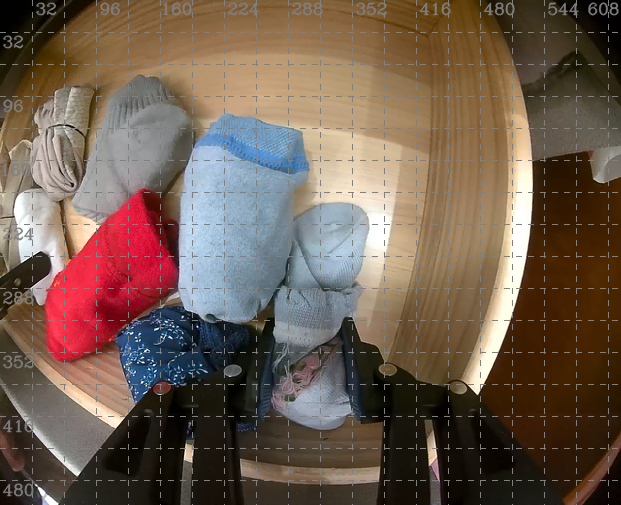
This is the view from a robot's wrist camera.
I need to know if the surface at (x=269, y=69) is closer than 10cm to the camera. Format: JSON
{"result": false}
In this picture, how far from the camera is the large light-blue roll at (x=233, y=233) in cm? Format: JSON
{"result_cm": 9.5}
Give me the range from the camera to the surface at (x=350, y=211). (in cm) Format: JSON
{"result_cm": 12.0}
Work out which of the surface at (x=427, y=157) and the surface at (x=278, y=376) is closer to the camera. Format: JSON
{"result": "surface at (x=278, y=376)"}
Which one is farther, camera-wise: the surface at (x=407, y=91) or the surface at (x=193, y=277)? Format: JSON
{"result": "surface at (x=407, y=91)"}
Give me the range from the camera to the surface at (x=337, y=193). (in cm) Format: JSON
{"result_cm": 15.4}
